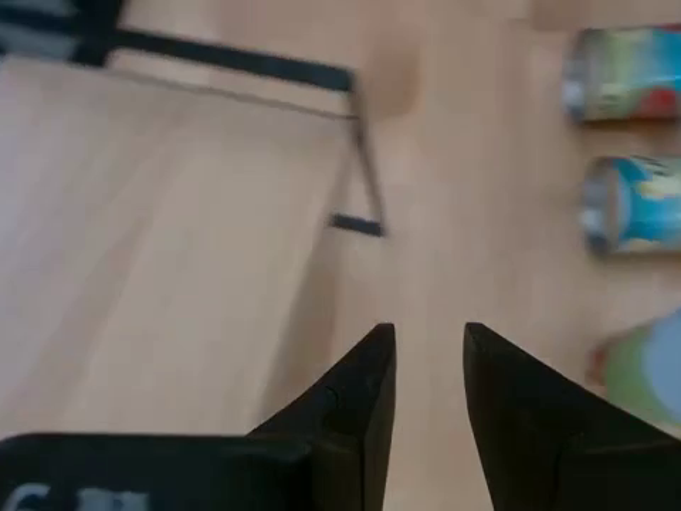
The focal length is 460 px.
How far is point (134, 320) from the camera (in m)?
0.191
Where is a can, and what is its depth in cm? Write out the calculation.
Pixel: (659, 71)
Opposite edges: (650, 28), (656, 118)
Apparent span = sqrt((656 - 650)^2 + (118 - 28)^2) = 90 px
Physical span ≈ 6.3 cm
Depth = focal length * physical span / apparent span = 460 * 6.3 / 90 = 32.2 cm
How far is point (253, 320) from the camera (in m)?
0.189
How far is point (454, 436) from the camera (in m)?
0.305
